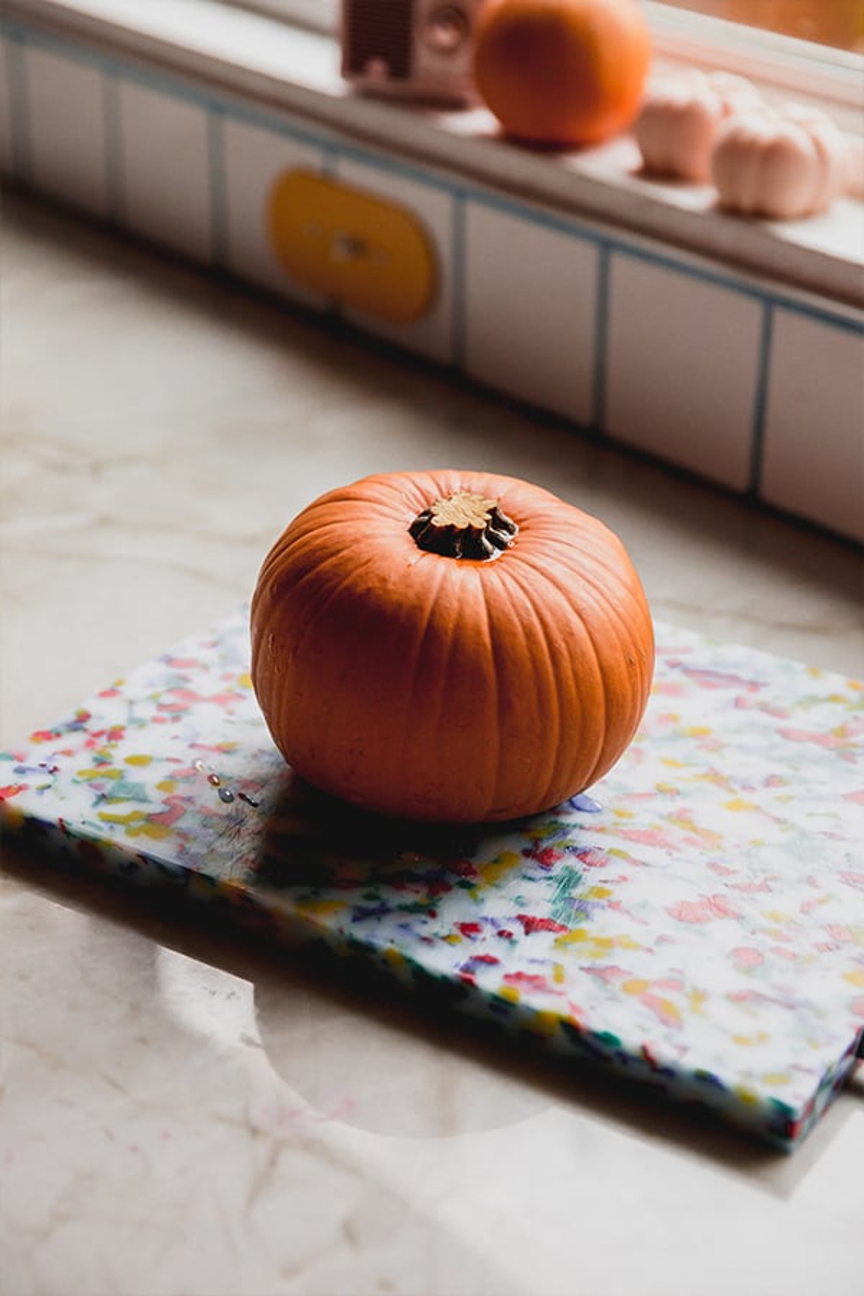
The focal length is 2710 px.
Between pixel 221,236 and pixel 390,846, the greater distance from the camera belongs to pixel 221,236.
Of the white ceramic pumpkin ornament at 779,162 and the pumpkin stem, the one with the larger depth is the white ceramic pumpkin ornament.
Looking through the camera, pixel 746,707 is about 120.9 centimetres away.
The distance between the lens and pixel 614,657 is 110.8 centimetres.
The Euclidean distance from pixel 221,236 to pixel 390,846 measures 65.0 centimetres.
